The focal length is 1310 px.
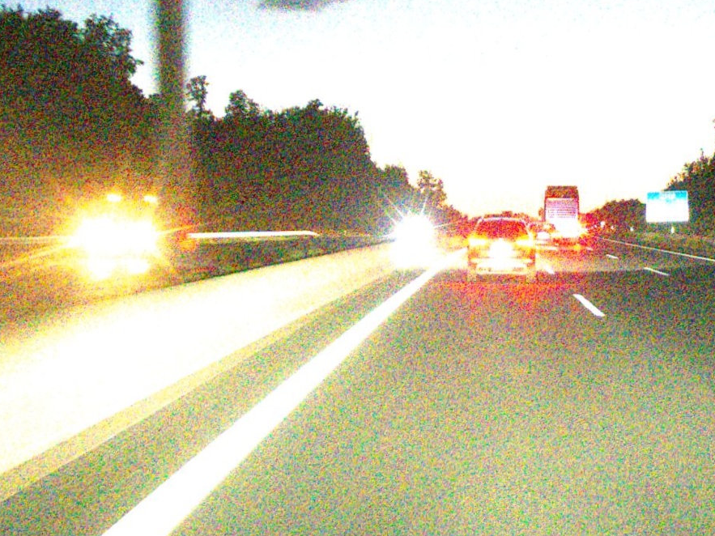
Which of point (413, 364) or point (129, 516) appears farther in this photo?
point (413, 364)

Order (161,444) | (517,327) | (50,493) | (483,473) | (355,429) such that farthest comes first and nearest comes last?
(517,327) > (355,429) > (161,444) > (483,473) > (50,493)

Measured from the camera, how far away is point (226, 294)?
1579 centimetres

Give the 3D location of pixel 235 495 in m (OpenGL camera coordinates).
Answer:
(-0.68, -1.22, -7.56)

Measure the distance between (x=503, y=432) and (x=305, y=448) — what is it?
1560 mm

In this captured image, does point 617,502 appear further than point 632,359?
No

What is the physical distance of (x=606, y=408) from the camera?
10.9 metres

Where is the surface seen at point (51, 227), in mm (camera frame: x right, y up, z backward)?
(-17455, 2261, -77746)

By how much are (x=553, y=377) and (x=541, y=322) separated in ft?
22.5

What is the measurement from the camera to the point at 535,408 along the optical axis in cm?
1093

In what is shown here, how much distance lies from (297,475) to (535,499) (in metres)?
1.55

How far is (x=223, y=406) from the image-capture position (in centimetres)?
1106

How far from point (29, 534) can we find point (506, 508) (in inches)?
95.9

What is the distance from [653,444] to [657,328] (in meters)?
10.2

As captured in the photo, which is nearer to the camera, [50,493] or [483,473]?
[50,493]

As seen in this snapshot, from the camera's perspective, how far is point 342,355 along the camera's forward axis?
1527 centimetres

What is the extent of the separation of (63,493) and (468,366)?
7005mm

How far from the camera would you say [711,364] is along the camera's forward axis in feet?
47.1

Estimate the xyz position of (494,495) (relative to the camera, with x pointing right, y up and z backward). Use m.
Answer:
(0.78, -1.24, -7.48)

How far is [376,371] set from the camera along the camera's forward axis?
1376cm

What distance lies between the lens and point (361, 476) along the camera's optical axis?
813 centimetres

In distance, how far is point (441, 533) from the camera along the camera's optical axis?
21.8 ft

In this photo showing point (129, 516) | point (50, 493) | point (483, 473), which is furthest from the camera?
point (483, 473)
